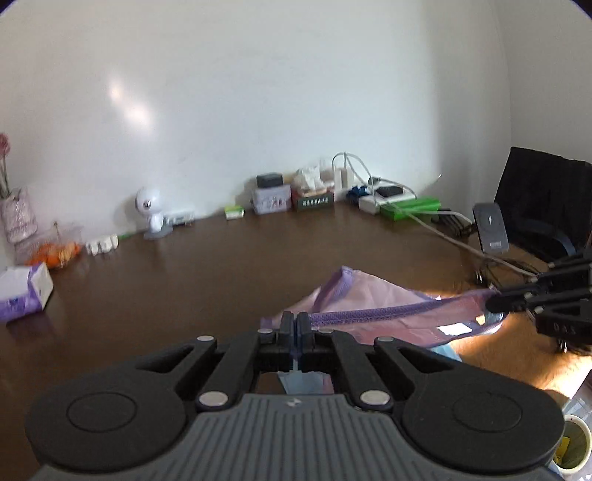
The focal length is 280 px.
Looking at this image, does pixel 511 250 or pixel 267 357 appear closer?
pixel 267 357

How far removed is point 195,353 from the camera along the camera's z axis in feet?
0.25

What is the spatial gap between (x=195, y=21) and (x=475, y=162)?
1.08 metres

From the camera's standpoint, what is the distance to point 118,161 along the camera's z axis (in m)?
0.65

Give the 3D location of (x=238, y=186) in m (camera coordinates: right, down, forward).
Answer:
(-0.172, -0.168, 0.762)

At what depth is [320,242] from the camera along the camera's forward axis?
20.62 inches

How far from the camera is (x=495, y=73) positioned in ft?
2.50

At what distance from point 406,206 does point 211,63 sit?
637 millimetres

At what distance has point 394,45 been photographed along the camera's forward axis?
2.237 feet

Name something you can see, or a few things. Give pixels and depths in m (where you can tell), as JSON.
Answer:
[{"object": "small pink garment", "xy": [384, 296]}, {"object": "tissue box", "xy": [26, 292]}, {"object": "brown table", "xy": [185, 273], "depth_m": 0.443}, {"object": "green box", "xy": [410, 209], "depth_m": 0.597}, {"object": "black stand", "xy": [490, 227], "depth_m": 0.371}, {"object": "black chair", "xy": [544, 199]}]

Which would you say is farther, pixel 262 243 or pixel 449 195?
pixel 449 195

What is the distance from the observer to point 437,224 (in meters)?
0.56

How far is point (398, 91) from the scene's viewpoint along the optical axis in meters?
0.75

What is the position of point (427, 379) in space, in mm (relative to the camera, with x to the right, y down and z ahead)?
(35, 36, 63)

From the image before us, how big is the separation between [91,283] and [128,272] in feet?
0.29

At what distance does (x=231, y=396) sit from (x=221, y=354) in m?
0.03

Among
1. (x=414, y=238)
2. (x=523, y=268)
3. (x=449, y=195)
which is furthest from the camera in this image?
(x=449, y=195)

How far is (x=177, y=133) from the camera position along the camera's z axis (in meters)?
0.67
